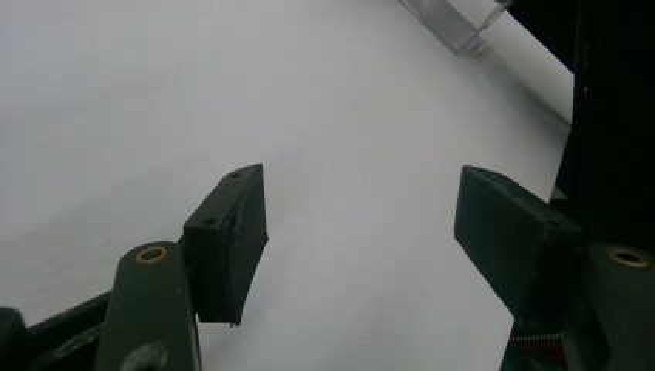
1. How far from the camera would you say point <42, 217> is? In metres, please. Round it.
The camera sees point <42, 217> at a depth of 0.13 meters.
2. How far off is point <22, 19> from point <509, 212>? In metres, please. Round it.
Point <509, 212> and point <22, 19> are 0.23 meters apart.
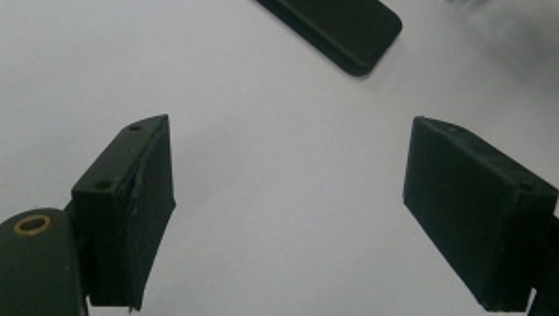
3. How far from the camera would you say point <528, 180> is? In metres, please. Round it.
The camera sees point <528, 180> at a depth of 0.08 meters.
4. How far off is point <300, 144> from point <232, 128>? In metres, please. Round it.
Point <232, 128> and point <300, 144> are 0.04 meters apart.
